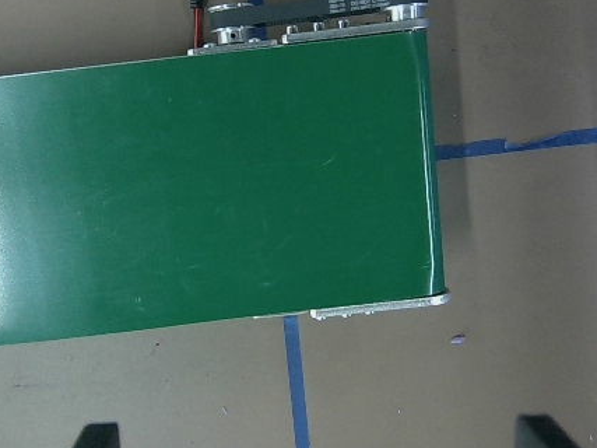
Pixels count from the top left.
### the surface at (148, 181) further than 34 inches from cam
no

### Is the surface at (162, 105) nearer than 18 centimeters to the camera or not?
no

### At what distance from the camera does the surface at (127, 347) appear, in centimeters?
about 44.6 centimeters

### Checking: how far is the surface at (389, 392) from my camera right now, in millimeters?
about 465 millimeters

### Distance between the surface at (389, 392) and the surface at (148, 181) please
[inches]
about 9.1 inches

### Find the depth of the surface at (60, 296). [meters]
about 0.366 meters

